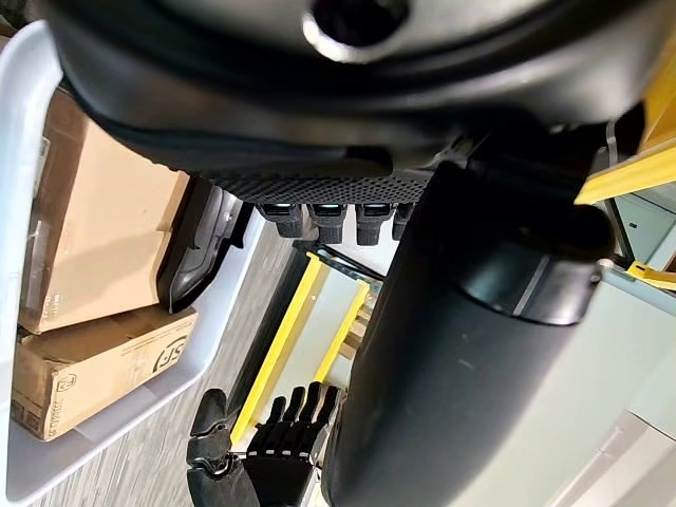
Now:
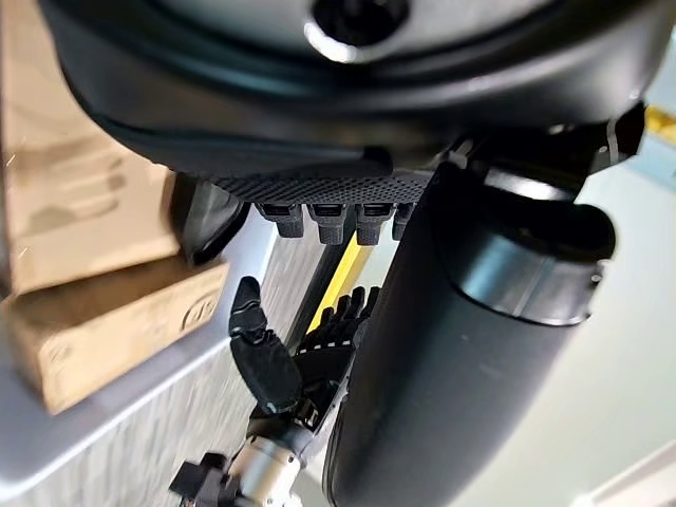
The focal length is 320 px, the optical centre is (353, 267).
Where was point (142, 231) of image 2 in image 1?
[133, 284]
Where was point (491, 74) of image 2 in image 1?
on the gripper
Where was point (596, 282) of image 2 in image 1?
on the gripper
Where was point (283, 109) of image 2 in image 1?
on the gripper
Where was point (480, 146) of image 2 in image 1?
on the gripper
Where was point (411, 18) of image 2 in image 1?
on the gripper
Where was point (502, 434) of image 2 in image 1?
on the gripper
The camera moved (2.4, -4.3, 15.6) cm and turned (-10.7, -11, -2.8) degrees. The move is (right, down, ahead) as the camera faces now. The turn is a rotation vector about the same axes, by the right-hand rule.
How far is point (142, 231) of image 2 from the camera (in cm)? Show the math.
In image 1: (133, 284)
Lens distortion: small
Without the rotation = (133, 284) rotated by (10.7, 11, 2.8) degrees = (213, 217)
Disparity in x = 213 - 142 = 71 px
Pixels from centre = 213 - 353 = -140 px
Depth = (focal length × move right - pixels from centre × move ahead) / disparity = (320 × 2.4 - (-140) × 15.6) / 71 = (768 - (-2184)) / 71 = 2952 / 71 = 41.6 cm
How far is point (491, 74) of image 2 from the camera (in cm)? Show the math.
In image 1: it moves with the camera, so can't triangulate
Depth by eye ≈ 4.2 cm
